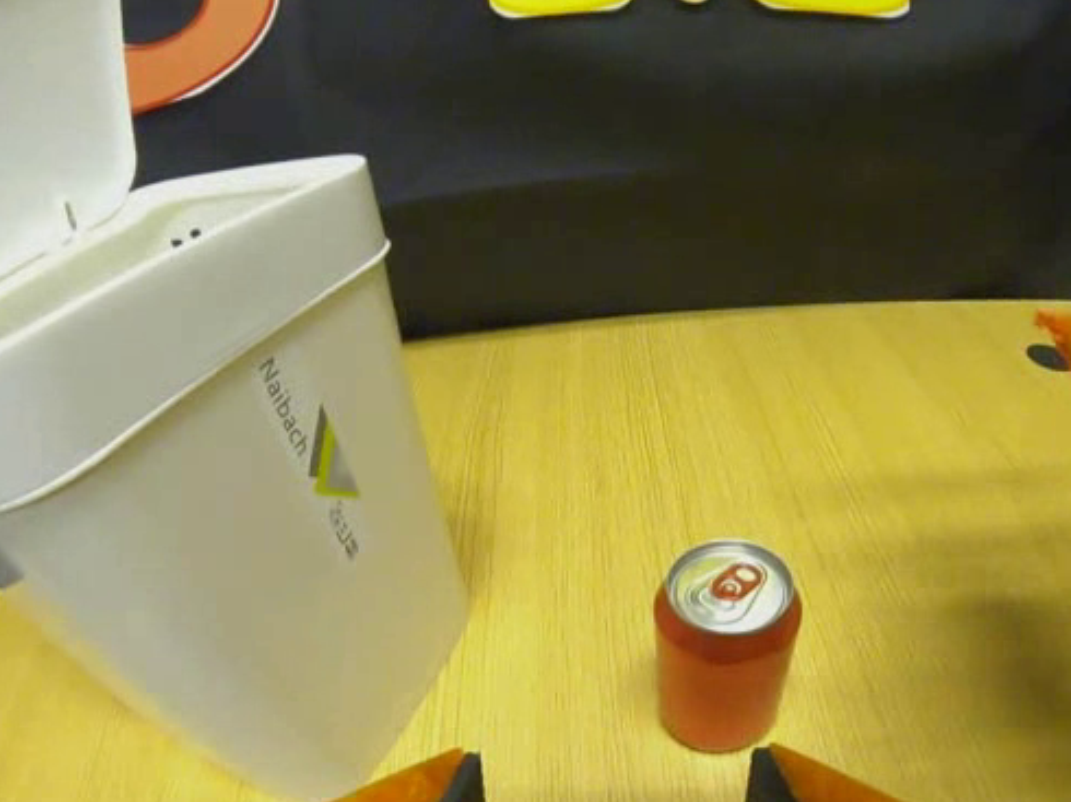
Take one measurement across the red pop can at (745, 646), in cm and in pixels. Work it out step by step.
Physical size ~ 5.3 cm
Edges: (658, 646), (794, 646)
Apparent size = 794 - 658 = 136 px
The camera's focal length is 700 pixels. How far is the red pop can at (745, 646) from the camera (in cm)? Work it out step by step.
Distance from the camera = focal length * physical size / apparent size = 700 * 5.3 / 136 = 27.3 cm
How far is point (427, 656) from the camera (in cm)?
34.6
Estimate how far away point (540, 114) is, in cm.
46.8
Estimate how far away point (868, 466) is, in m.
0.483
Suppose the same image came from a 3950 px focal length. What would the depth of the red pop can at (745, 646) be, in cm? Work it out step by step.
Distance from the camera = focal length * physical size / apparent size = 3950 * 5.3 / 136 = 153.9 cm
